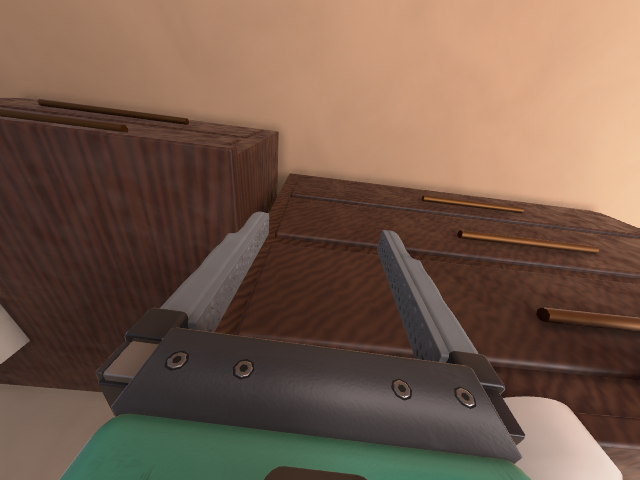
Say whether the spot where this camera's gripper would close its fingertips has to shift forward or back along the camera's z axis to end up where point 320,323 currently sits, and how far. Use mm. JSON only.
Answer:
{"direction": "forward", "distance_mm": 140}

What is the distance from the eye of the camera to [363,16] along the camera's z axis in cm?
72.1

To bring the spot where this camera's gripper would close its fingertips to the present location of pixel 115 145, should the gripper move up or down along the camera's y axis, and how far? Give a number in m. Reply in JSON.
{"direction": "up", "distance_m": 0.150}

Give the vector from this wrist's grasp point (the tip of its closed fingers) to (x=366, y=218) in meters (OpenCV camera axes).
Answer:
(0.123, -0.052, 0.457)

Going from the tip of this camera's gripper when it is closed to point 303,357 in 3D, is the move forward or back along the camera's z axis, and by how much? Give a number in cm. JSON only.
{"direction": "back", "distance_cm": 11.1}

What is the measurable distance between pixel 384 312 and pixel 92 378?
991 mm

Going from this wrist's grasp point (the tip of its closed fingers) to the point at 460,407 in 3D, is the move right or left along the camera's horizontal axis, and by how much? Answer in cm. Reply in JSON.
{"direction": "right", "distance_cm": 2.8}

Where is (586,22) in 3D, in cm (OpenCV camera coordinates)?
(82.9, -67.7, 71.6)

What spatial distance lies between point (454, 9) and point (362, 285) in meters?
0.916

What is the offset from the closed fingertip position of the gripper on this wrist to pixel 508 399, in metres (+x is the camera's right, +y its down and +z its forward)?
(0.194, 0.173, 0.073)

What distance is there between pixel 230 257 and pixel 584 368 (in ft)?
1.509

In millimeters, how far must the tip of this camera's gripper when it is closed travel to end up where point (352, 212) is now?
495

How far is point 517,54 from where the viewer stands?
0.759m

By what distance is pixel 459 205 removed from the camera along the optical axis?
81.1cm

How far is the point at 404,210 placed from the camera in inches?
29.46

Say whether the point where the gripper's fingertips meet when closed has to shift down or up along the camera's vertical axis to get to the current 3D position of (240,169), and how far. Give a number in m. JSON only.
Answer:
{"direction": "up", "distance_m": 0.149}

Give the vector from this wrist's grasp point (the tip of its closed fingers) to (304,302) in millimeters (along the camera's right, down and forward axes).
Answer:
(-26, 98, 169)

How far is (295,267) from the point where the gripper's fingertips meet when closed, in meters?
0.248

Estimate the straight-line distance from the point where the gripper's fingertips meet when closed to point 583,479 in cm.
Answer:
30.2

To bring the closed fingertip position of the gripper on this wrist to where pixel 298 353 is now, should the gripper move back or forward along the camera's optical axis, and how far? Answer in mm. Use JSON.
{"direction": "back", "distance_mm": 110}
